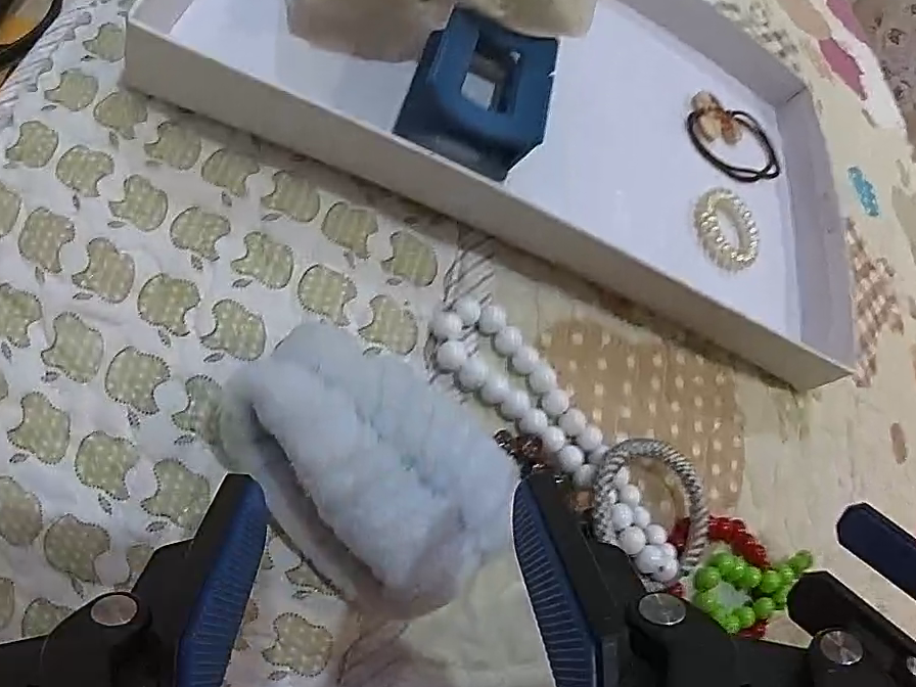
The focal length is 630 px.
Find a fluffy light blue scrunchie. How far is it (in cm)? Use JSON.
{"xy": [367, 460], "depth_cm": 15.0}
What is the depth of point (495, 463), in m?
0.161
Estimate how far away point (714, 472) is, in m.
0.234
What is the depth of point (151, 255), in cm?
18.7
